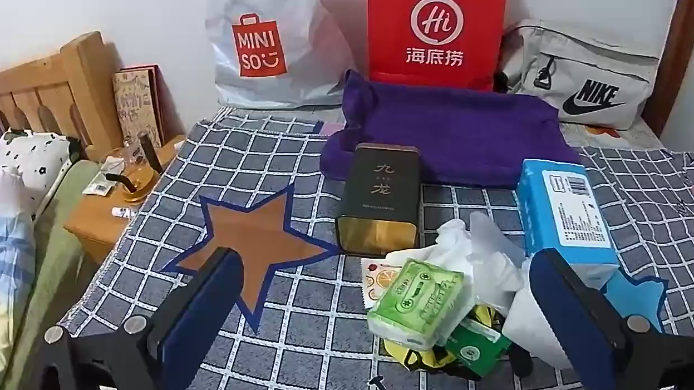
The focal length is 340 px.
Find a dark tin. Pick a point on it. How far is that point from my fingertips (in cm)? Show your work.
Where the fingertips would meet: pixel (387, 242), depth ≈ 13.1 cm
Dark tin: pixel (380, 197), depth ≈ 33.6 cm
Ahead = object depth - fingertip depth = 33.6 - 13.1 = 20.5 cm
Right of the fingertips ≈ -0.6 cm
Down from the fingertips ≈ 0.8 cm
Total distance = √(ahead² + right² + down²) = √(20.5² + (-0.6)² + 0.8²) = 20.5 cm
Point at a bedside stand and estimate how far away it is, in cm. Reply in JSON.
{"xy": [116, 194], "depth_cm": 59.9}
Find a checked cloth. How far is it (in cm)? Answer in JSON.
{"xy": [293, 329], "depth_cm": 27.6}
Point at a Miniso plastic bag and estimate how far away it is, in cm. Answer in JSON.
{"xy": [269, 16], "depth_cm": 44.4}
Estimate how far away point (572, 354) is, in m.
0.073
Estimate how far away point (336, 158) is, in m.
0.429
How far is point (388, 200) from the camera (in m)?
0.333
